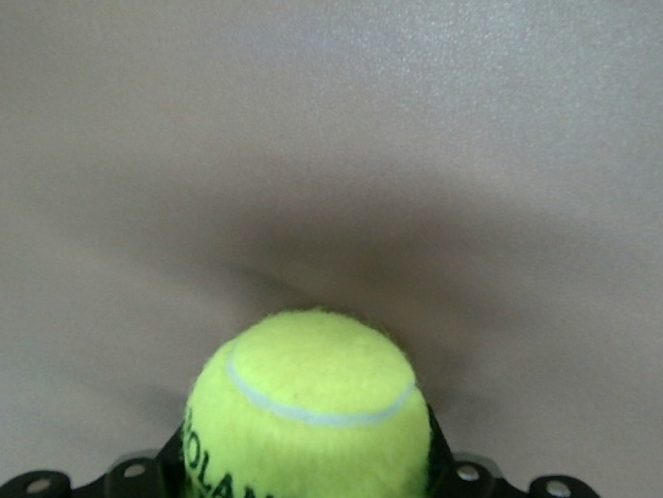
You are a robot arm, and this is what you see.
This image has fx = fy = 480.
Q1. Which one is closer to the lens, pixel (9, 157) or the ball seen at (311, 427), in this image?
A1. The ball seen at (311, 427)

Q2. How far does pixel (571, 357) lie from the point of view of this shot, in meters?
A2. 0.140 m

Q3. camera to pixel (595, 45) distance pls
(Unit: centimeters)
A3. 11.9 cm

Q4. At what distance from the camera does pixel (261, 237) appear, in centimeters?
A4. 14.9 cm

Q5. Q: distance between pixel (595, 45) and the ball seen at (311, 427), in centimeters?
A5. 11.8 cm

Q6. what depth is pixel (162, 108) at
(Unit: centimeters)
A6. 14.4 cm

